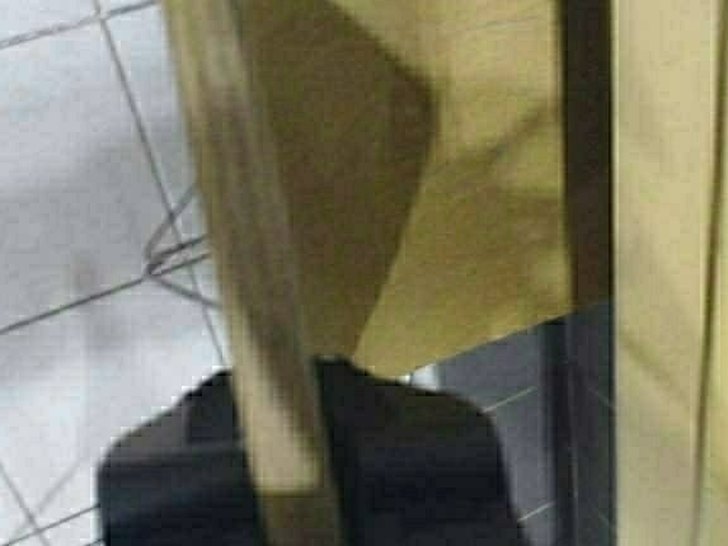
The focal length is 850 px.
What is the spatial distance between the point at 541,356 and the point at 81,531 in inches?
23.47

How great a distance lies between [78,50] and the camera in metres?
0.76

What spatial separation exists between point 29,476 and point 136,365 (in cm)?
16.1

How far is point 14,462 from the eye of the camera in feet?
2.83

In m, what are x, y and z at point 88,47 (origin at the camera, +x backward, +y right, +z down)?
(-0.760, -0.245, -0.200)

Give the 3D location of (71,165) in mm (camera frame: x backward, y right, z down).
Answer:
(-786, -270, -99)

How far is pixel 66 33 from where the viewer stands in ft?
2.46

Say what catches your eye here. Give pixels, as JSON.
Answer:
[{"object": "thin metal leg", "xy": [181, 245]}]

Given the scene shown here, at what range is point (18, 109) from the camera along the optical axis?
29.57 inches

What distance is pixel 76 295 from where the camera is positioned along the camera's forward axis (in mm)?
826

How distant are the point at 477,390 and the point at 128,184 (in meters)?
0.53

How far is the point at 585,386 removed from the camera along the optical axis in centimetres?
103.2

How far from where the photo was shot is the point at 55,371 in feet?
2.76

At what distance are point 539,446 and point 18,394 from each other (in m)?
0.70

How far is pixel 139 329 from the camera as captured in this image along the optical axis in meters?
0.86
